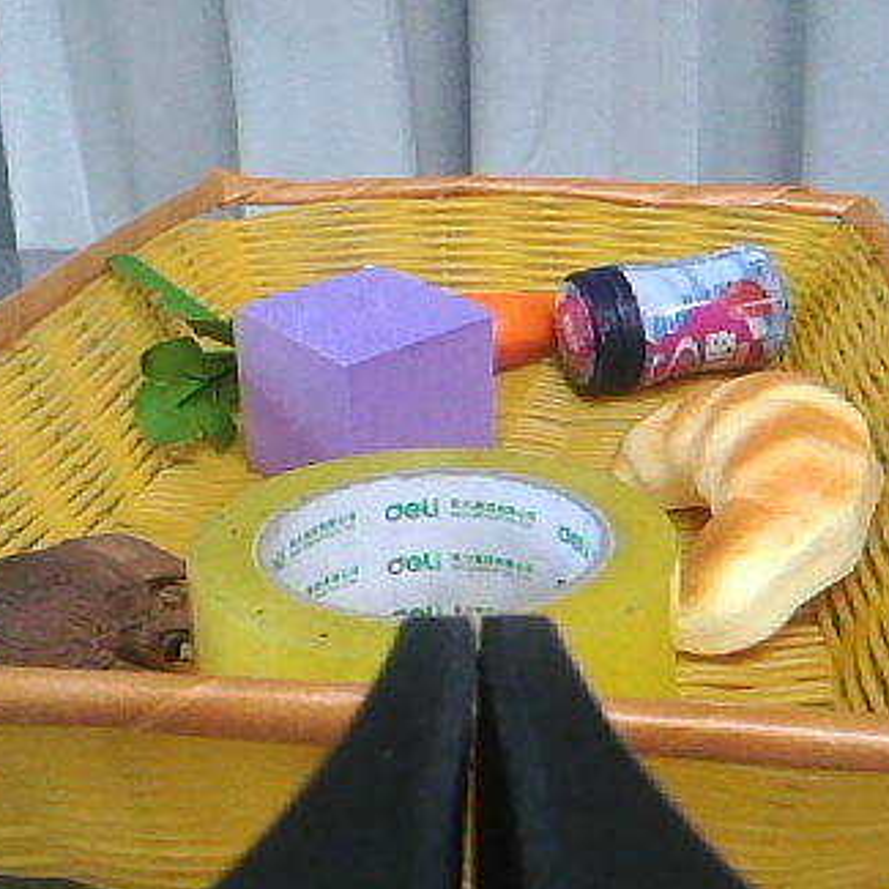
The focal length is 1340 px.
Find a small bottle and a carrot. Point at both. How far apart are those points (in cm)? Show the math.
Small bottle: at (638, 324), depth ≈ 48.7 cm
Carrot: at (523, 315), depth ≈ 52.5 cm
Offset across the image ≈ 4.1 cm
Depth offset = 52.5 - 48.7 = 3.8 cm
Total distance = √(offset across the image² + depth offset²) = √(4.1² + 3.8²) = 5.6 cm
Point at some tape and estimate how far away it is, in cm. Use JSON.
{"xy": [310, 564], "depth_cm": 32.6}
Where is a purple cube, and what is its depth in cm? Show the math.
Pixel: (365, 359)
Edge pixels: (241, 381), (491, 349)
Size in pixels = √((491 - 241)² + (381 - 349)²) = 252 px
Actual size ≈ 8.1 cm
Distance from the camera = focal length · actual size / size in pixels = 1340 · 8.1 / 252 = 43.1 cm
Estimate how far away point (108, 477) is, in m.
0.419
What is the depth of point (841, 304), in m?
0.494
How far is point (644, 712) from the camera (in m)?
0.217
